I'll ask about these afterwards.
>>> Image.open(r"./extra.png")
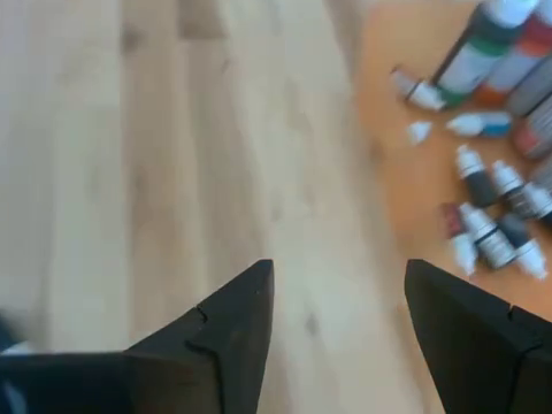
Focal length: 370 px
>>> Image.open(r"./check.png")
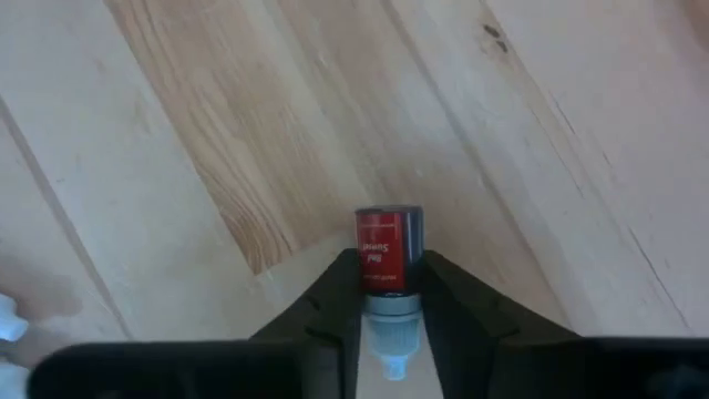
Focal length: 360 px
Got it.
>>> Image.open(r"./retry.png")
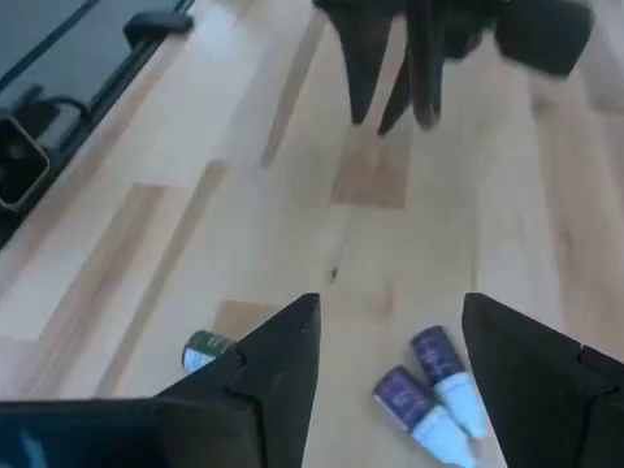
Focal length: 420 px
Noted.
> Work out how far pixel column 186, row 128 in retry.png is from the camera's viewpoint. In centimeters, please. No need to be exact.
32 centimetres
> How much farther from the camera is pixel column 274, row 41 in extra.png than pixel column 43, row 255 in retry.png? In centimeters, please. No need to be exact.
5 centimetres
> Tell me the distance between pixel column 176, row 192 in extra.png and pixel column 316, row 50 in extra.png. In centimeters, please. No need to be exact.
17 centimetres
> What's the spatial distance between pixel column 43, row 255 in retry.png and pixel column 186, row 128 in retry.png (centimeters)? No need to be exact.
13 centimetres
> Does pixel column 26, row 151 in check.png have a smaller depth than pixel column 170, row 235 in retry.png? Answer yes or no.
yes
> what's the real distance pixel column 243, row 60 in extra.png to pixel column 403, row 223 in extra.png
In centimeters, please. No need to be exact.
18 centimetres
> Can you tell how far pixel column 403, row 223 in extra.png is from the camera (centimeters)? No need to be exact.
25 centimetres
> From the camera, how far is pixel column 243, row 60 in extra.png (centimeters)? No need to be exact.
30 centimetres
